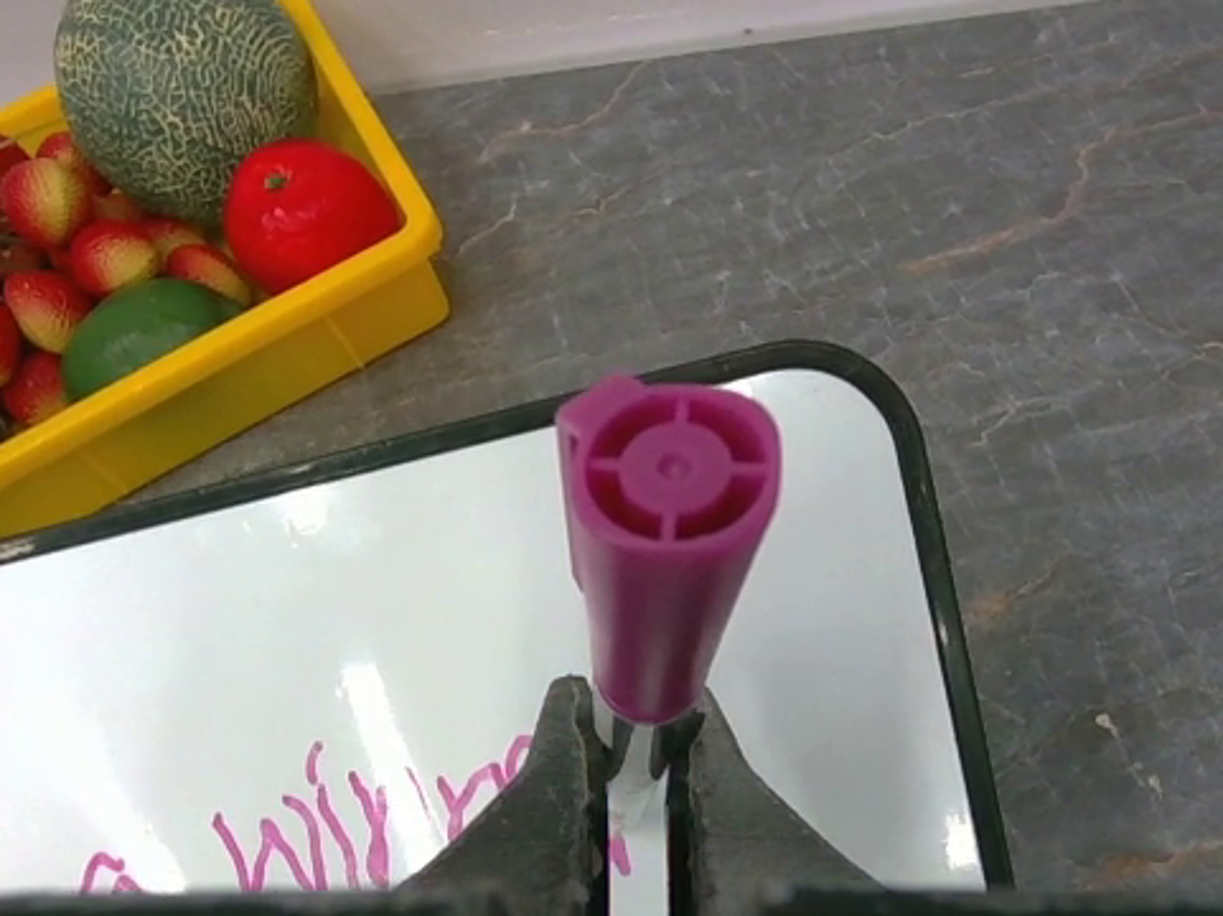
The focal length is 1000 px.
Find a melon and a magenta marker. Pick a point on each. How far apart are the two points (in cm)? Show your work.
Melon: at (179, 77), depth ~ 44.2 cm
Magenta marker: at (667, 548), depth ~ 6.2 cm
Gap across the image ~ 31.2 cm
Depth gap = 44.2 - 6.2 = 38.0 cm
Total distance = sqrt(gap across the image**2 + depth gap**2) = sqrt(31.2**2 + 38.0**2) = 49.2 cm
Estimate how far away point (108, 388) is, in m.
0.416
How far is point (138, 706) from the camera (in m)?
0.217
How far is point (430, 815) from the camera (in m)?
0.214
